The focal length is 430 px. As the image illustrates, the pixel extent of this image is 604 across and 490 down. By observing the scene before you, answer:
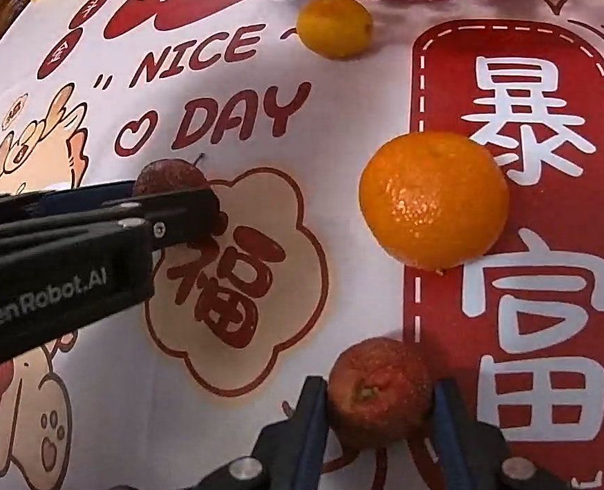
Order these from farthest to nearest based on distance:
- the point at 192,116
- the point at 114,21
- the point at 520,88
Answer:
the point at 114,21, the point at 192,116, the point at 520,88

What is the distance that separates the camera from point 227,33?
22.8cm

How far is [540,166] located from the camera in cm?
13.5

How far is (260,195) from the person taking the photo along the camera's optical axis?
16.9cm

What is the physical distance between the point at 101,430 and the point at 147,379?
0.117 ft

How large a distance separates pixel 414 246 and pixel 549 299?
0.164 ft

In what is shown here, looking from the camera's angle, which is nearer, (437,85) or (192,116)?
(437,85)

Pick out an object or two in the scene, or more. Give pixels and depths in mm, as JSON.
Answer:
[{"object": "large orange", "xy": [434, 198], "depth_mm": 108}, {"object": "small mandarin", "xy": [334, 26], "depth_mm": 168}]

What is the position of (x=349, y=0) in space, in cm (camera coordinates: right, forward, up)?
(1.6, 16.6, 11.0)

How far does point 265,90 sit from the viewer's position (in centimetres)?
19.4

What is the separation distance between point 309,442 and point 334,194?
9.4 centimetres

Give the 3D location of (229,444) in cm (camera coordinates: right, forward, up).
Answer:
(-2.7, 13.5, -6.8)

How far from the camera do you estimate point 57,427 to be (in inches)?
6.46

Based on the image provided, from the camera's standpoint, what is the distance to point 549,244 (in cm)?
12.4

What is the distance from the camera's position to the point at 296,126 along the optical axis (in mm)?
178

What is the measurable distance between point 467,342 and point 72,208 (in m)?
0.15

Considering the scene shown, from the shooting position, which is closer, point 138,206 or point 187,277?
point 138,206

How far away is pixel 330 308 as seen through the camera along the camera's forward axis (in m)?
0.14
